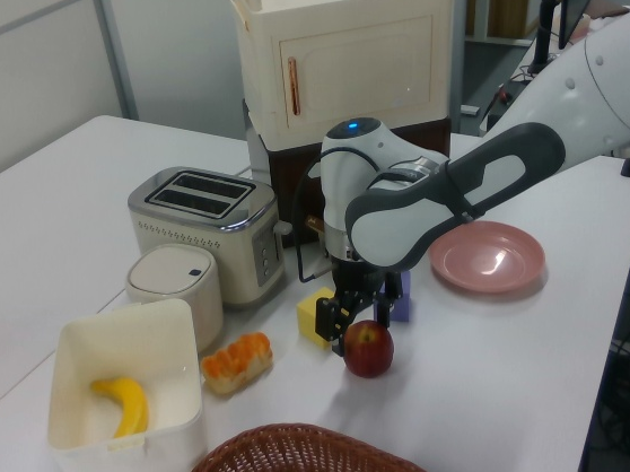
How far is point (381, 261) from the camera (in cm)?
76.0
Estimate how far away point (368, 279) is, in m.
0.925
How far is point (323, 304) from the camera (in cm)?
94.1
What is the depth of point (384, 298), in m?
0.994
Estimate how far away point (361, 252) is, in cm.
76.8
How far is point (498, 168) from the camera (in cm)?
66.9
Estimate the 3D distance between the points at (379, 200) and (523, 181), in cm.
15.2
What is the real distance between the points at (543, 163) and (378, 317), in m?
0.459
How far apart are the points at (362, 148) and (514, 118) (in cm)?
20.4
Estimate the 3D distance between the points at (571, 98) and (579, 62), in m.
0.035
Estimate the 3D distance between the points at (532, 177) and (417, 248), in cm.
14.6
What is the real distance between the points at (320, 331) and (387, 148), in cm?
29.4
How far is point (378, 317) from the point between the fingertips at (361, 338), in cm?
4.4
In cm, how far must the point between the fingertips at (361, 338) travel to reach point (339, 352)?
5.2
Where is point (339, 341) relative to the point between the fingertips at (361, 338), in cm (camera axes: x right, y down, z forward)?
-3.6, -0.4, -4.4
